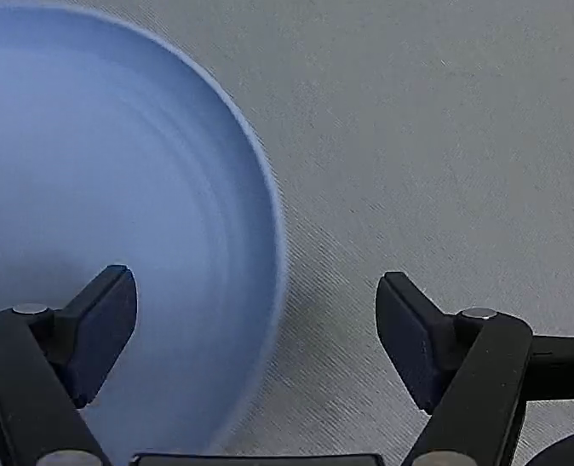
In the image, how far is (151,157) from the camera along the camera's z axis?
0.731 ft

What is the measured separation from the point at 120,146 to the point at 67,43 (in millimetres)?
47

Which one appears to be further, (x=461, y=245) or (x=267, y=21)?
(x=267, y=21)

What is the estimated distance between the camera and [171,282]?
0.677 feet

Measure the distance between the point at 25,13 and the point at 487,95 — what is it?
0.19 metres

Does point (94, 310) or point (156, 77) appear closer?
point (94, 310)

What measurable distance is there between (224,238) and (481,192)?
0.316 ft

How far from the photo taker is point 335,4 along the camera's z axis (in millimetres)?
265

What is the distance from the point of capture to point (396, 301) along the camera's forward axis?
0.12m

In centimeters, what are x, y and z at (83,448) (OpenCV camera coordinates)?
(-2.2, 2.4, 6.4)

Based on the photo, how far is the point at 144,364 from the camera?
194mm

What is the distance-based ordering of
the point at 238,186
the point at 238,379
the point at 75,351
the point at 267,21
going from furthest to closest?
the point at 267,21 → the point at 238,186 → the point at 238,379 → the point at 75,351

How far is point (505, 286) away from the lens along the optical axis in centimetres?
21.5

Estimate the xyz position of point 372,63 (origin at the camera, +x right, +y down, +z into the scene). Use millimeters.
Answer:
(35, -69, 253)

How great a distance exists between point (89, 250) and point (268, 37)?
0.375 feet

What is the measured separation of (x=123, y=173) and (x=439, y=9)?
0.514 ft

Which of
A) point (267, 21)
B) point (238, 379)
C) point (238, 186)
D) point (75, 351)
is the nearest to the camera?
point (75, 351)

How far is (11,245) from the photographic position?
0.21 m

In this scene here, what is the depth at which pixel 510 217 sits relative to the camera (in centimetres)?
22.7

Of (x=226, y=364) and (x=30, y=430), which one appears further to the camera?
(x=226, y=364)

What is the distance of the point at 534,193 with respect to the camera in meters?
0.23

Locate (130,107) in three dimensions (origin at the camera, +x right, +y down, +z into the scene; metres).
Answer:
(-0.058, -0.045, 0.227)

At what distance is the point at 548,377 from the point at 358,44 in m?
0.20
